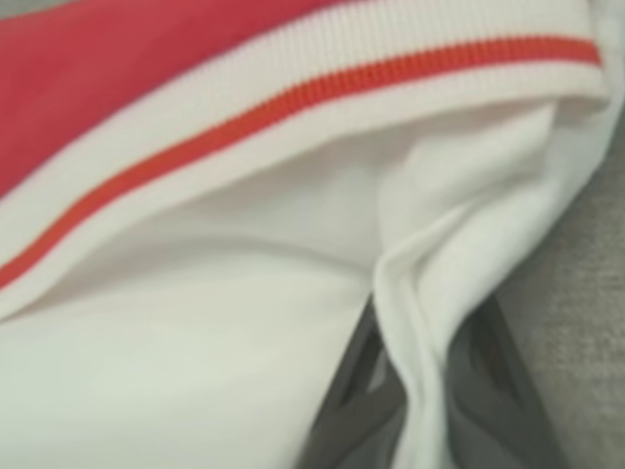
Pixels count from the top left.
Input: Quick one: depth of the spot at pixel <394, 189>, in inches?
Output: 3.5
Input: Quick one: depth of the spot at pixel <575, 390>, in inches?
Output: 3.3
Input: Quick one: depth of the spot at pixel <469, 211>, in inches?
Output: 3.3
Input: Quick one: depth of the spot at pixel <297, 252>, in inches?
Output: 3.9
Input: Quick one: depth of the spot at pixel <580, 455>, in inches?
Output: 3.2
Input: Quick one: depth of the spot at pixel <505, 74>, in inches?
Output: 3.1
